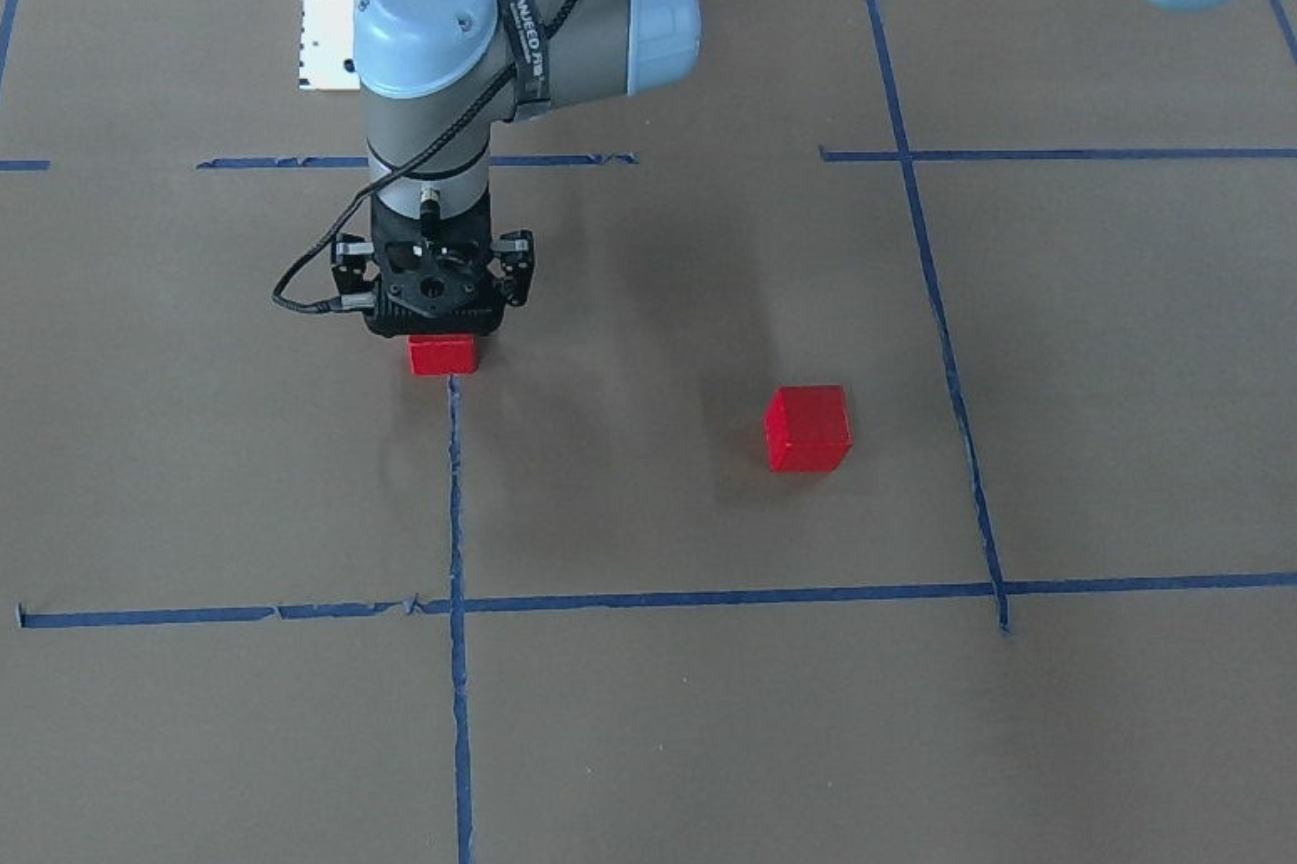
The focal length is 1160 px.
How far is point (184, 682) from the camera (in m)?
0.807
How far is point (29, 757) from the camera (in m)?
0.779
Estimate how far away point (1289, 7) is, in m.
1.121
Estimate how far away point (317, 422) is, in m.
0.887
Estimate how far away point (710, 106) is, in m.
1.037
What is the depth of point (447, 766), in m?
0.786
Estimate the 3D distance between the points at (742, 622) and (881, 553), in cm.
12.1
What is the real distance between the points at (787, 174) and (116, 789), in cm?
72.7
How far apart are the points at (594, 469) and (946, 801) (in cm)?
34.0
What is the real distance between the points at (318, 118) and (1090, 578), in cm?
73.4
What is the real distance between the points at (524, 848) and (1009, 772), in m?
0.342
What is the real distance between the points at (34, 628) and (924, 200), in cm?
79.9
